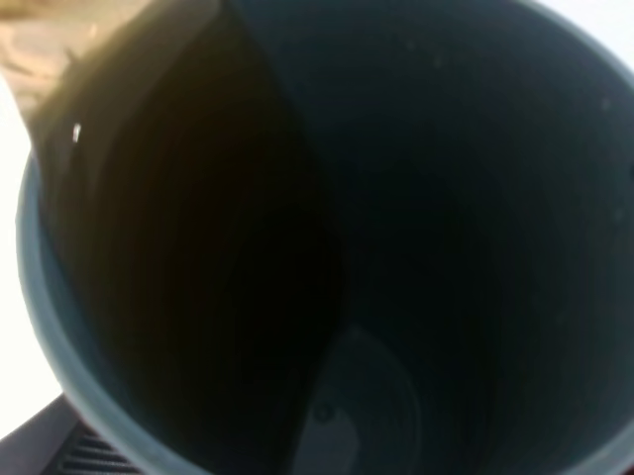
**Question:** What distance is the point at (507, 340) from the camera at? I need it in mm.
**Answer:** Roughly 127 mm

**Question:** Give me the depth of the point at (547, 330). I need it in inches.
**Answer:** Roughly 4.3 in

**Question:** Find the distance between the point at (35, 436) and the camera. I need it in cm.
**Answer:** Roughly 8.2 cm

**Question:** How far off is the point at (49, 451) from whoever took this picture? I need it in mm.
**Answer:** Roughly 79 mm

